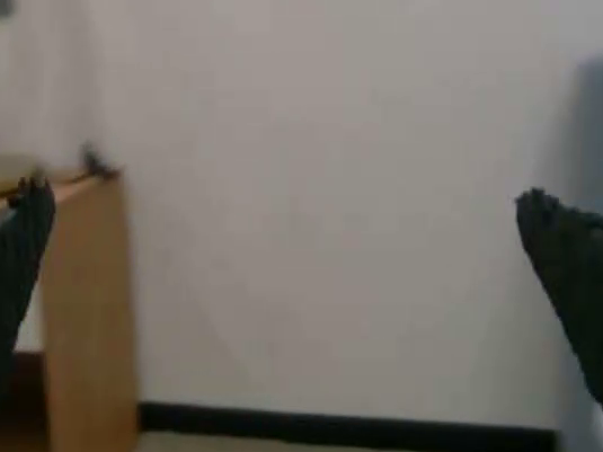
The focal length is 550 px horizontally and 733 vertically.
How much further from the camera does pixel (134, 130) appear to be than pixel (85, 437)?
That's about 6.3 inches.
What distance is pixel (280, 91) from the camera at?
About 40.7 inches.
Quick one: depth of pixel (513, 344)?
Approximately 42.4 inches.
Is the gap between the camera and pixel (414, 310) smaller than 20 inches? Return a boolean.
False
